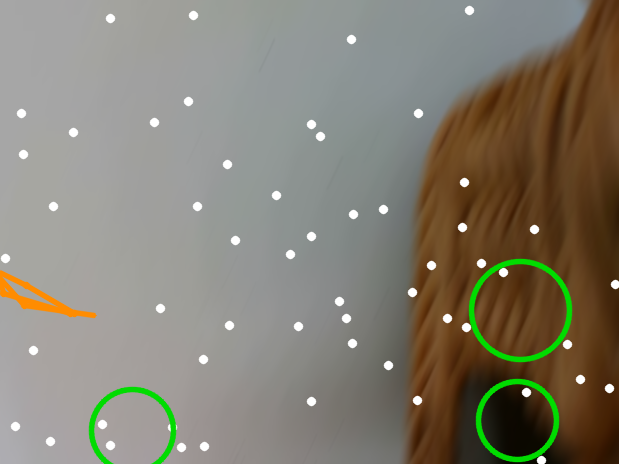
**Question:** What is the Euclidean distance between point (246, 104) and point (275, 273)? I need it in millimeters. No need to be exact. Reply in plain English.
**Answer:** Looks like 58 millimetres.

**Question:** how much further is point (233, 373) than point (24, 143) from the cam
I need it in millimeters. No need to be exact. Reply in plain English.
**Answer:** by 40 millimetres

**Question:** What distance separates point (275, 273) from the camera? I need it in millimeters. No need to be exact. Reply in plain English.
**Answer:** Depth: 206 millimetres.

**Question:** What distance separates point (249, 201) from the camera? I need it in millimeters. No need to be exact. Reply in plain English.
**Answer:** Approximately 202 millimetres.

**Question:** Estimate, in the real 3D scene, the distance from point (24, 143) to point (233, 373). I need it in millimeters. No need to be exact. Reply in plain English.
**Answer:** It's about 96 millimetres.

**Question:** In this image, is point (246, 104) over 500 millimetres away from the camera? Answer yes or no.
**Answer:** no

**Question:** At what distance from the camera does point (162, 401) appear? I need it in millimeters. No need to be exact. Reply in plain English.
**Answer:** Its depth is about 187 millimetres.

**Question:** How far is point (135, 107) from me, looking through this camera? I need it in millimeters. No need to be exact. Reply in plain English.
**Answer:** It's roughly 181 millimetres from the lens.

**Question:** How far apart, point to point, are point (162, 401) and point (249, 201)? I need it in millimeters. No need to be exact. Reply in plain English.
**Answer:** It's about 71 millimetres.

